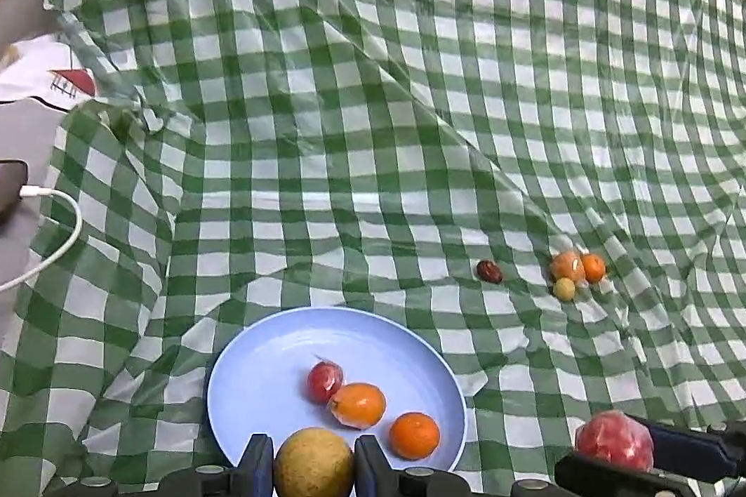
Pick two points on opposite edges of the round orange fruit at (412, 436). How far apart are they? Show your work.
Physical size ≈ 3.9 cm
Endpoints: (388, 436), (441, 436)
Size in the image = 441 − 388 = 53 px
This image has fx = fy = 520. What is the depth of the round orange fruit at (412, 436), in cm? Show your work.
Depth = focal length × physical size / size in the image = 520 × 3.9 / 53 = 38.3 cm
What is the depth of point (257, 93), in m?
0.608
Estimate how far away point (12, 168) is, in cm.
32.3
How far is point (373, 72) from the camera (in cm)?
57.9
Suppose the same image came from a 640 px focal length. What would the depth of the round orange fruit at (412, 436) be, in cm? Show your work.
Depth = focal length × physical size / size in the image = 640 × 3.9 / 53 = 47.1 cm
